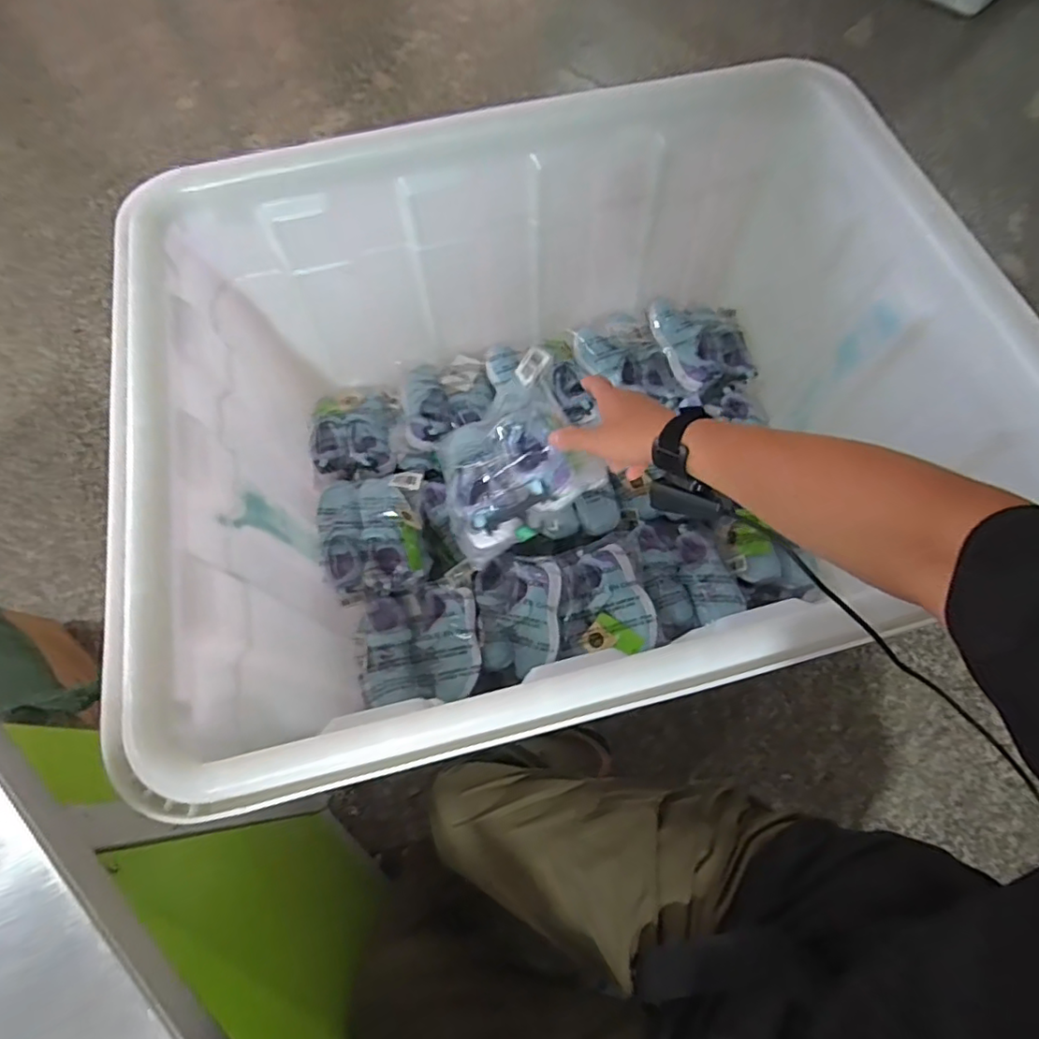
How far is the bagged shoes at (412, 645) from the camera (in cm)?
90.9
